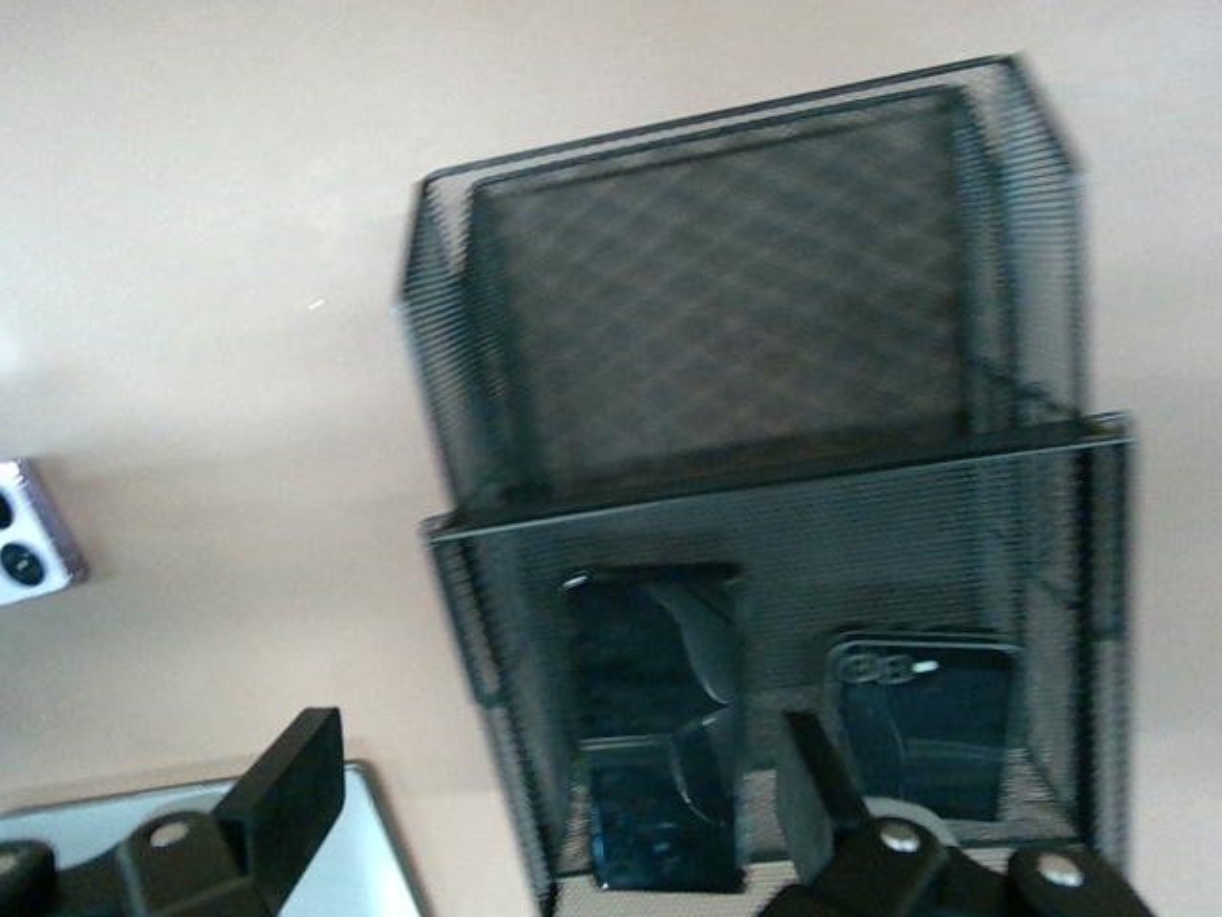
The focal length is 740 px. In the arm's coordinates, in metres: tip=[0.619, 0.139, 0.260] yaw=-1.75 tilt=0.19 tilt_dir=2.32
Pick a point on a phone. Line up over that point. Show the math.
Phone: pixel (923, 702)
Going straight down, the gripper lands at: (624, 517)
Gap right in the picture: about 0.120 m
Gap up in the picture: about -0.070 m
Picture right, in the arm's axes = (cos(yaw), sin(yaw)) = (cos(-1.75), sin(-1.75)) = (-0.178, -0.984)
Picture up, in the arm's axes = (-sin(yaw), cos(yaw)) = (0.984, -0.178)
Move = gap right * picture right + gap up * picture up = 0.120 * (-0.178, -0.984) + (-0.070) * (0.984, -0.178) = (-0.090, -0.106) m
Target = tip + move = (0.619, 0.139) + (-0.090, -0.106) = (0.529, 0.033) m
Distance to move = sqrt((-0.090)^2 + (-0.106)^2) = 0.139 m
Lined up before the move (within 0.02 m)? 0.139 >= 0.02, so no
